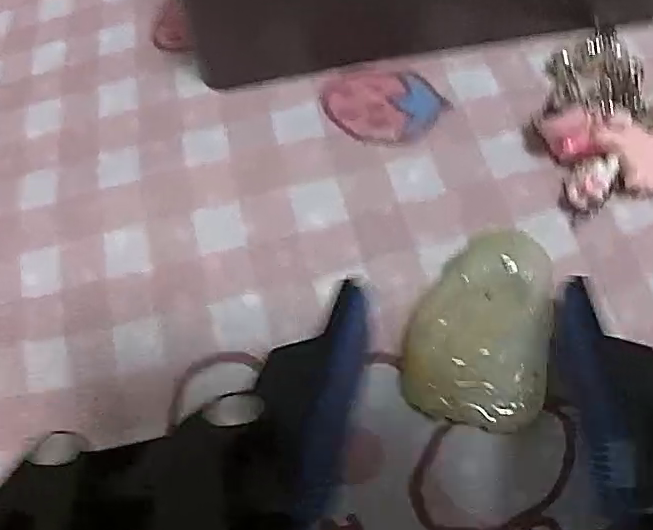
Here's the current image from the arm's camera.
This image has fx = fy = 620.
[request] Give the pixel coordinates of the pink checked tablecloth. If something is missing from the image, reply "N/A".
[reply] x=60, y=174
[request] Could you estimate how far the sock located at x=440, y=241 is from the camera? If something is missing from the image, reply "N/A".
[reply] N/A
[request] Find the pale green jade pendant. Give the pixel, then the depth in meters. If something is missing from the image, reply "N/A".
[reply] x=479, y=342, 0.115 meters
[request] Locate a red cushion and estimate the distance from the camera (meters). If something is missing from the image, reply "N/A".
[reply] N/A
